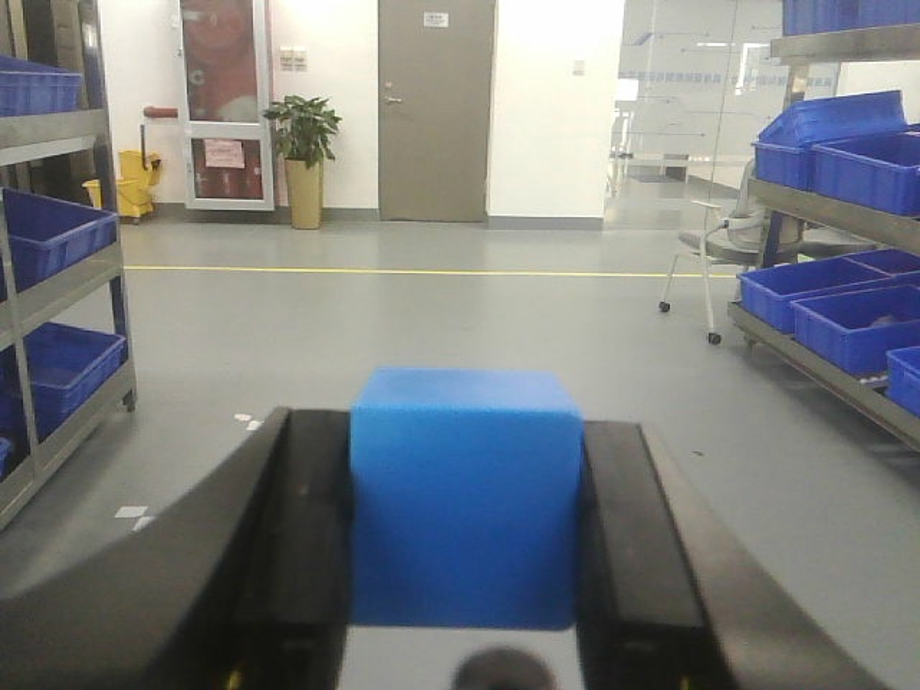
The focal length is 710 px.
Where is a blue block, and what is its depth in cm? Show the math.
Location: (467, 505)
Edges: (462, 626), (468, 369)
Span in pixels = sqrt((468 - 462)^2 + (626 - 369)^2) = 257 px
Actual span: about 3.8 cm
Distance = focal length * actual span / span in pixels = 710 * 3.8 / 257 = 10.5 cm
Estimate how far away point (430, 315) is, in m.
3.34
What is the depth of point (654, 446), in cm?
10.4
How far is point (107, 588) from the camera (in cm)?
7.0
